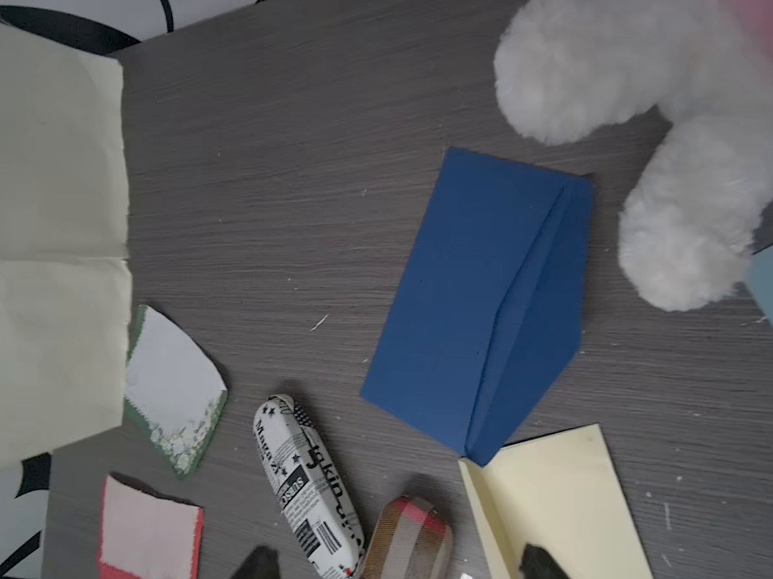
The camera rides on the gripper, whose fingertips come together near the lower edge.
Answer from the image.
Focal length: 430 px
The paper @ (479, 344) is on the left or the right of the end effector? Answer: right
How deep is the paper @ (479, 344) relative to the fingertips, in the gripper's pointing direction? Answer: 9.5 in
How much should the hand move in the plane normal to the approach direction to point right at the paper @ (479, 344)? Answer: right: 2.2 in / down: 3.3 in
